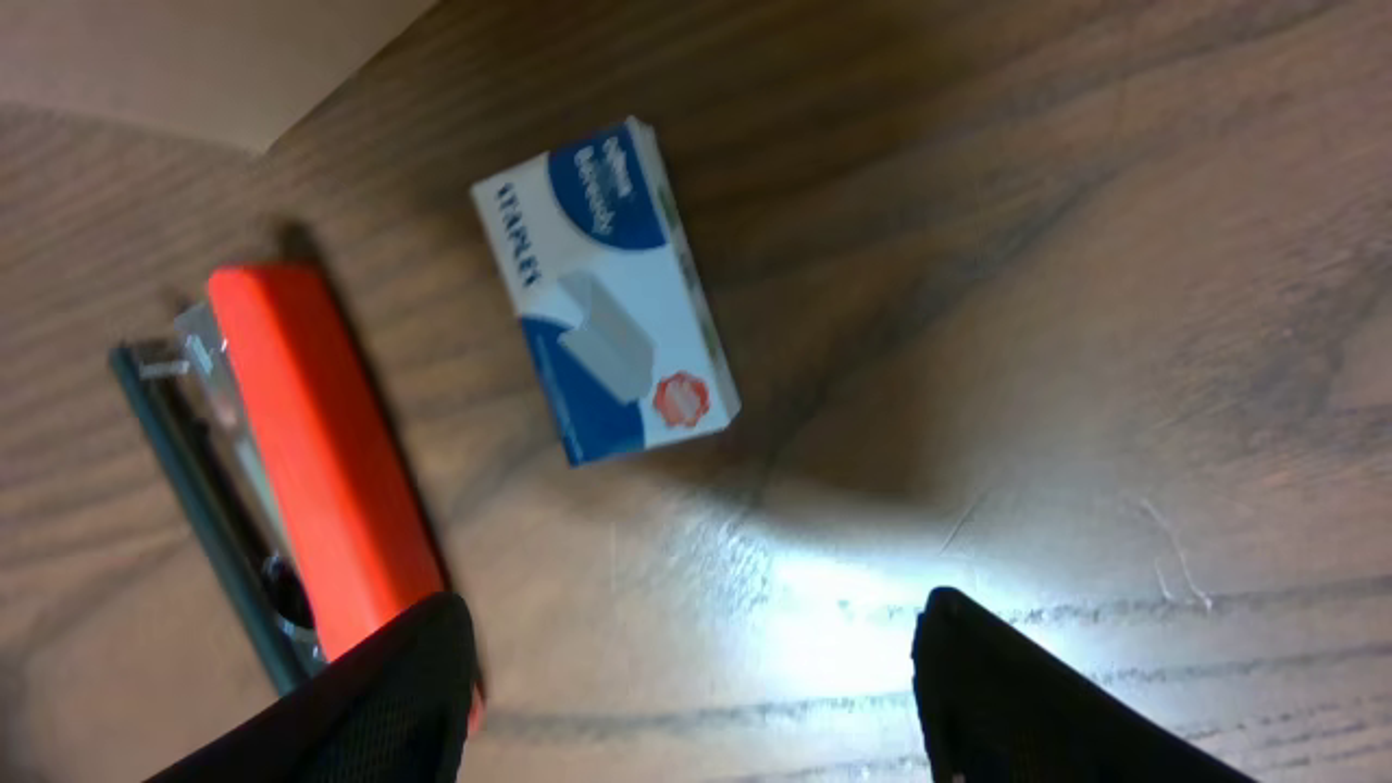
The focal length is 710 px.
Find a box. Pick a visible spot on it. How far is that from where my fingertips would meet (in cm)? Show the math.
Where the fingertips would meet: pixel (688, 647), depth ≈ 9.5 cm
Box: pixel (581, 225), depth ≈ 11.3 cm
Forward = object depth − fingertip depth = 11.3 − 9.5 = 1.8 cm
Right of the fingertips ≈ -1.7 cm
Down from the fingertips ≈ -6.1 cm
Straight-line distance = √(forward² + right² + down²) = √(1.8² + (-1.7)² + (-6.1)²) = 6.6 cm
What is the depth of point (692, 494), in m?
0.134
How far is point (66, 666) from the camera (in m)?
0.175
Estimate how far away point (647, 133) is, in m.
0.117
